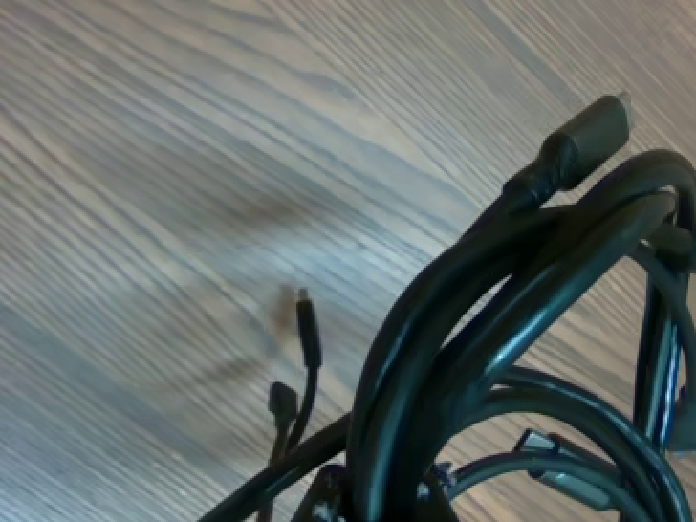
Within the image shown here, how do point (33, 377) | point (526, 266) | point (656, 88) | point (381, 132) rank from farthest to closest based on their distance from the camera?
point (656, 88)
point (381, 132)
point (33, 377)
point (526, 266)

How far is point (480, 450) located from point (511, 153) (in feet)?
0.563

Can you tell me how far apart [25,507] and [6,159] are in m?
0.165

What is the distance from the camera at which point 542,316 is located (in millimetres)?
87

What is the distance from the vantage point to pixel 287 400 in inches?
12.84

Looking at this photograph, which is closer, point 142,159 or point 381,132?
point 142,159

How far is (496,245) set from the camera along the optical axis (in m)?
0.095

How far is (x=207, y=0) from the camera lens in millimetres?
319

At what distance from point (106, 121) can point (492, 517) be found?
0.980 feet

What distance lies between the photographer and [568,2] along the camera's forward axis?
14.29 inches

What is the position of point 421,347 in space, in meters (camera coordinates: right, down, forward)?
(0.011, 0.013, 0.090)

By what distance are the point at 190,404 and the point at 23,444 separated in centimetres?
7.7

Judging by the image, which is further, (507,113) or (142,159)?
(507,113)

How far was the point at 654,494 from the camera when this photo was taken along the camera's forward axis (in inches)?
5.21

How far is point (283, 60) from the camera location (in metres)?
0.327

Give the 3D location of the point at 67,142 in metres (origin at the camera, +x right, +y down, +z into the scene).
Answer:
(-0.132, -0.056, 0.305)

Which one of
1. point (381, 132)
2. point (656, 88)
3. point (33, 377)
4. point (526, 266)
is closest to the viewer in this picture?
point (526, 266)

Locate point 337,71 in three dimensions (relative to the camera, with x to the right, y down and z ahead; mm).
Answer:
(-5, -100, 333)

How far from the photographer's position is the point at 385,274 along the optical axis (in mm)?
339

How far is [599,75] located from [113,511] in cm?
36.1

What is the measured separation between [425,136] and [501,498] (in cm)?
21.3

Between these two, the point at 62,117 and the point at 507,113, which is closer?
the point at 62,117

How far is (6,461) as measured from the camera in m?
0.299
